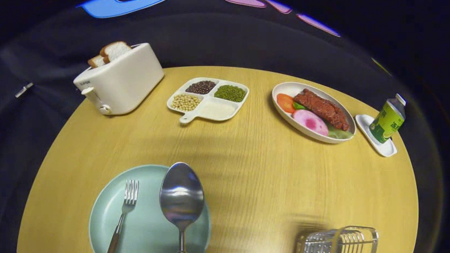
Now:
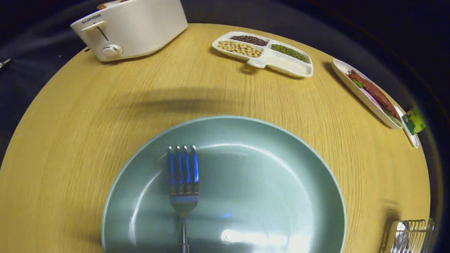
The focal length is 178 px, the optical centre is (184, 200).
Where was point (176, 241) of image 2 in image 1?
[122, 228]
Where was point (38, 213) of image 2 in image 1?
[58, 212]
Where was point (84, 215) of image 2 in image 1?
[84, 214]
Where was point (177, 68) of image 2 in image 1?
[144, 126]
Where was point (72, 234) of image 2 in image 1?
[76, 224]
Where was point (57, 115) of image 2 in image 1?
[75, 152]
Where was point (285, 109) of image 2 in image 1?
[199, 151]
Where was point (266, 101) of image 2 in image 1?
[188, 147]
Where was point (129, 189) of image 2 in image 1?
[104, 200]
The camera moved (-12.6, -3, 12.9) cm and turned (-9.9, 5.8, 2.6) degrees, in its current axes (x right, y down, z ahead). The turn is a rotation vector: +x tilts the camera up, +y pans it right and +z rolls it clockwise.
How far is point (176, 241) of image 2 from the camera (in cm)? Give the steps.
Same point in image 1: (122, 228)
Lens distortion: too large to triangulate
Depth by eye ≈ 15.1 cm
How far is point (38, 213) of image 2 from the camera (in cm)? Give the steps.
Same point in image 1: (58, 212)
Lens distortion: too large to triangulate
Depth by eye ≈ 19.1 cm
